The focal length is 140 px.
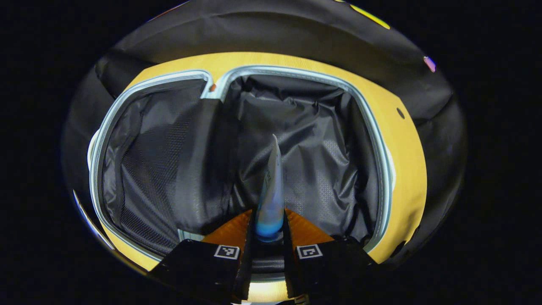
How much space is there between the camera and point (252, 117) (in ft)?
0.638

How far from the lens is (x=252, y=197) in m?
0.156

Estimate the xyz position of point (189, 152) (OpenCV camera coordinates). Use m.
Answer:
(-0.076, -0.002, 0.110)

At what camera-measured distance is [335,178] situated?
18.2 cm

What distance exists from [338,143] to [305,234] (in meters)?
0.169

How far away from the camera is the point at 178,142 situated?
133 millimetres

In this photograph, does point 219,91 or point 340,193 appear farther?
point 340,193

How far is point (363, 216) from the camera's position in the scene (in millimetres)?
142

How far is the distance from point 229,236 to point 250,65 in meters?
0.233

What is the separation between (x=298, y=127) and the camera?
200 millimetres

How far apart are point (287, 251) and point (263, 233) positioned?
0.143 feet

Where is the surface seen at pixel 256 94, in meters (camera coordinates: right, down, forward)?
(-0.024, -0.116, 0.208)

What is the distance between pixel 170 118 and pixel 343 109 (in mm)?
276

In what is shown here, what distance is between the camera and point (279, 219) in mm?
108

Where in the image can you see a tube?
[272, 195]

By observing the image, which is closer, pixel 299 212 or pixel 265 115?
pixel 299 212

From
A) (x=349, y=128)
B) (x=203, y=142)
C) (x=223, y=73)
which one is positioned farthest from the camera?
(x=223, y=73)

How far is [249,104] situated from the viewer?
203 mm
